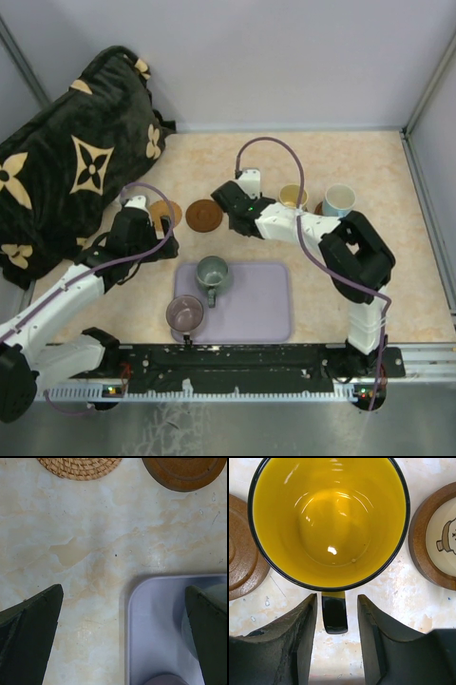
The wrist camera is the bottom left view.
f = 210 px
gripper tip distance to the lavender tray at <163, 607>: 123 millimeters
